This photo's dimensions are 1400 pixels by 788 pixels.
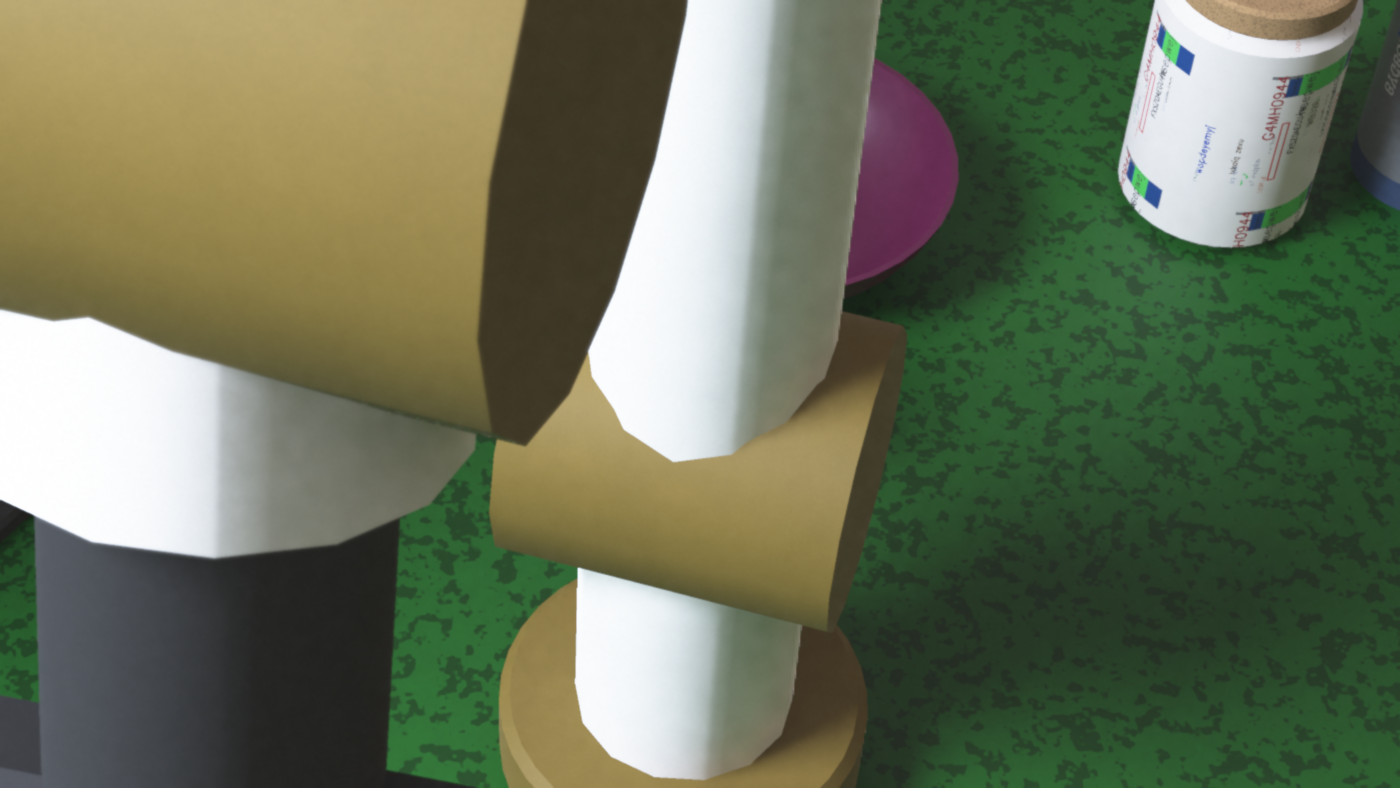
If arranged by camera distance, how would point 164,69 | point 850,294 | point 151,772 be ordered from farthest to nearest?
point 850,294 → point 151,772 → point 164,69

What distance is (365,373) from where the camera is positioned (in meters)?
0.36

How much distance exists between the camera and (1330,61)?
114.2cm

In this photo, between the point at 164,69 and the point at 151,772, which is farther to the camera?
the point at 151,772

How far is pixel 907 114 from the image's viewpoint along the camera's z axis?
121.8 cm

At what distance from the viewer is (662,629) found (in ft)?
2.95

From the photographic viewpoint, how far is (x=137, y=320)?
0.36 m

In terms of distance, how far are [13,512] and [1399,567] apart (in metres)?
0.57

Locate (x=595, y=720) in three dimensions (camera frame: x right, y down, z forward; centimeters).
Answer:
(-3.8, 12.0, 96.7)

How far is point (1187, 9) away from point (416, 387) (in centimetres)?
84.1

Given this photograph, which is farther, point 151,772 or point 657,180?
point 657,180

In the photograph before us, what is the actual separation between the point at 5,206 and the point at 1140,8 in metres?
1.05

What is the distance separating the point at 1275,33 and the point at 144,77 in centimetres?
85.7

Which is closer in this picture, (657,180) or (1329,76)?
(657,180)

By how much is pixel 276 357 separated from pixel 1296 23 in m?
0.83

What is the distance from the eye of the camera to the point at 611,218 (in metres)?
0.41

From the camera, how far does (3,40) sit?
0.34m

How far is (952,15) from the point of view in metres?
1.33

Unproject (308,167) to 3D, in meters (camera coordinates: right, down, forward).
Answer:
(-0.050, -0.029, 0.334)

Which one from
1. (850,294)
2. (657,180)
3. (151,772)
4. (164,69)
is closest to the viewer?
(164,69)

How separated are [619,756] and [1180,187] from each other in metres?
0.41

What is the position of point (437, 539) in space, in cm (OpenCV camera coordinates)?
(-10.8, 6.0, 108.0)

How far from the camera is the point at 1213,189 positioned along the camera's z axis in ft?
3.90
